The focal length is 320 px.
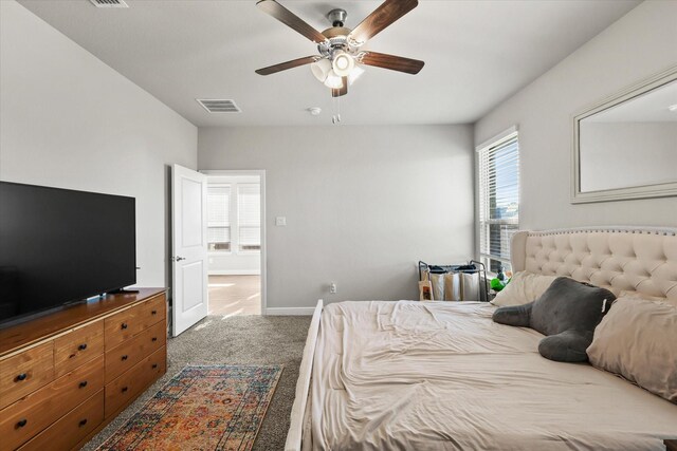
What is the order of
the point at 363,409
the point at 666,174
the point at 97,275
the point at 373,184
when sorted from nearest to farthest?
the point at 363,409
the point at 666,174
the point at 97,275
the point at 373,184

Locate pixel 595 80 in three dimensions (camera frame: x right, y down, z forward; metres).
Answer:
(1.88, -1.06, 2.31)

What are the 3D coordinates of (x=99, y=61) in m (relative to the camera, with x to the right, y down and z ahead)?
(-1.96, -1.35, 2.59)

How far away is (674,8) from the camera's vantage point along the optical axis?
1761 millimetres

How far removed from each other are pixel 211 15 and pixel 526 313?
2.96 m

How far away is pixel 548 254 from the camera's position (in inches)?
107

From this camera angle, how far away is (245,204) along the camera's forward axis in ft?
25.8

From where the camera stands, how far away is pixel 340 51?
1.92m

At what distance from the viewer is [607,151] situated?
2236 mm

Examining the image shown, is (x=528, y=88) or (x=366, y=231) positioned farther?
(x=366, y=231)

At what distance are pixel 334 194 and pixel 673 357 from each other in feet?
11.7

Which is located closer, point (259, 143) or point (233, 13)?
point (233, 13)

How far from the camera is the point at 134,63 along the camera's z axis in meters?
2.66

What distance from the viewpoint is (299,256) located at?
4410 mm

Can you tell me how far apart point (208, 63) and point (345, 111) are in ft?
5.51

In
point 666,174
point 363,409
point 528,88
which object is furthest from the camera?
point 528,88

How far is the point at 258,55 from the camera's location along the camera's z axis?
254cm

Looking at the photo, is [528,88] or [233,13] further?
[528,88]

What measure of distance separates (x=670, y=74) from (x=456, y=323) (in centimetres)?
193

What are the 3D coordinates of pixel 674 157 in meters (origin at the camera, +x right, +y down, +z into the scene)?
(1.89, -0.38, 1.77)

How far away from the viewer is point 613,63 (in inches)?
85.2

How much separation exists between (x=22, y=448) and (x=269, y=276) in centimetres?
302

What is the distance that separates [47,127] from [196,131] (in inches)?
92.9
